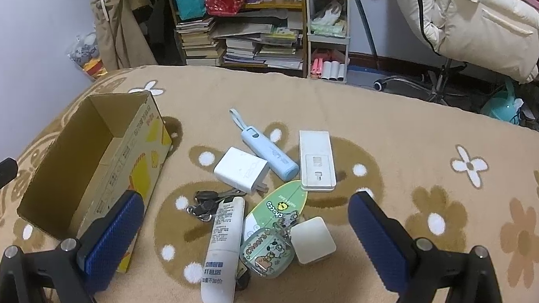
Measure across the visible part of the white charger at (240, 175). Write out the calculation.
Physical size ≈ 5.3 cm
Opposite edges: (236, 188), (250, 154)
Size in the image = sqrt((250 - 236)^2 + (188 - 154)^2) = 37 px
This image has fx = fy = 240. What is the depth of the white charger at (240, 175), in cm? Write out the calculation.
Depth = focal length * physical size / size in the image = 240 * 5.3 / 37 = 34.4 cm
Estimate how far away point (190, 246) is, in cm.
27.7
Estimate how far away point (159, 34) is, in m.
1.316
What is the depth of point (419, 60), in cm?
112.0
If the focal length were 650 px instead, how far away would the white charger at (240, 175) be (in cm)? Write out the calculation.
Depth = focal length * physical size / size in the image = 650 * 5.3 / 37 = 93.1 cm
